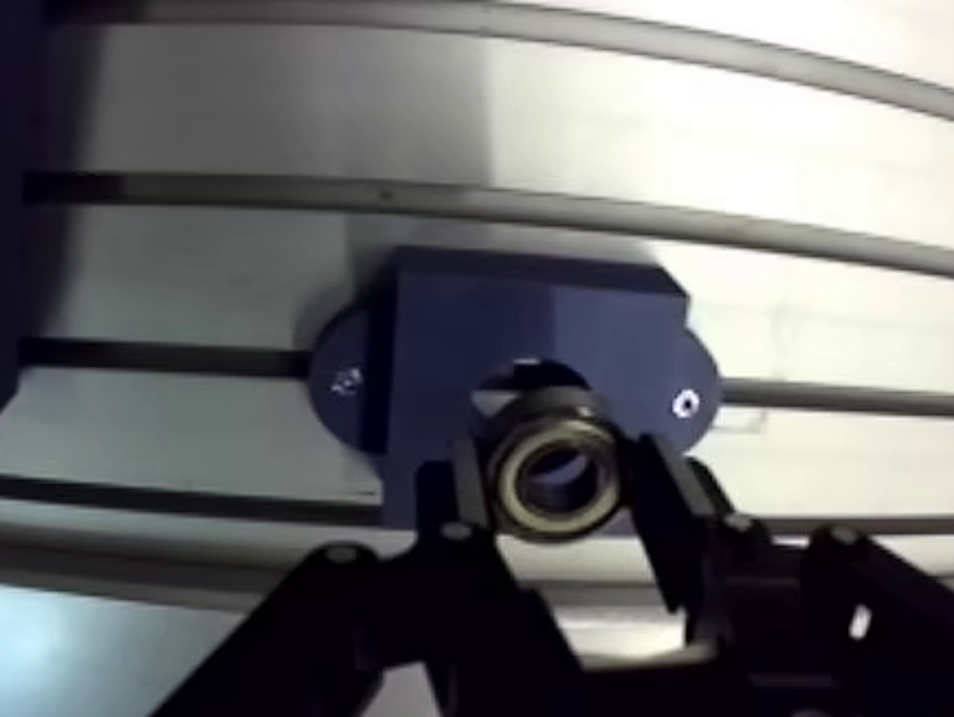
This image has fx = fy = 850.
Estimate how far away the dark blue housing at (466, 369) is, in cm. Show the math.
Actual size ≈ 10.5 cm
Opposite edges: (315, 412), (687, 307)
Apparent size = sqrt((687 - 315)^2 + (412 - 307)^2) = 387 px
Depth = focal length * actual size / apparent size = 850 * 10.5 / 387 = 23.1 cm
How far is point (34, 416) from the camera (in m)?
0.245
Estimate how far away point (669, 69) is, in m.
0.205
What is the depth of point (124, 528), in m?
0.264
